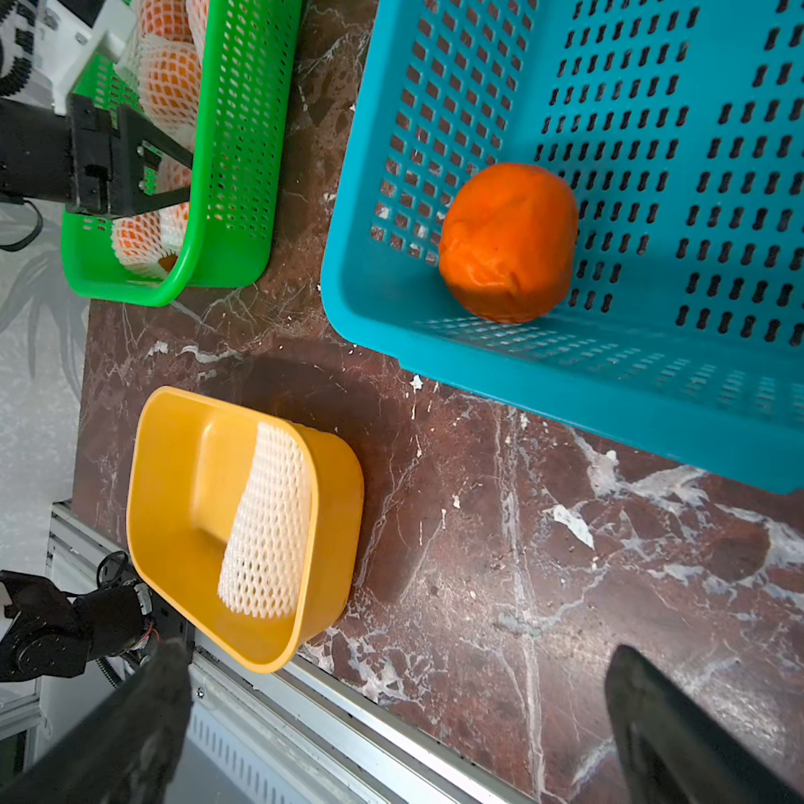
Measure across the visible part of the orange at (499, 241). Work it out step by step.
Physical span: about 6.4 cm
Opposite edges: (442, 234), (573, 251)
Apparent span = sqrt((573 - 442)^2 + (251 - 234)^2) = 132 px
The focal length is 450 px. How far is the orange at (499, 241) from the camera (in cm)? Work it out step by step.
Depth = focal length * physical span / apparent span = 450 * 6.4 / 132 = 21.8 cm
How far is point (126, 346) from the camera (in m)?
0.59
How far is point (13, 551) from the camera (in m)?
0.67
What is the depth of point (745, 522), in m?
0.21
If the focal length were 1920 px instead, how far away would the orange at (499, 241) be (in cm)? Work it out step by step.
Depth = focal length * physical span / apparent span = 1920 * 6.4 / 132 = 93.1 cm
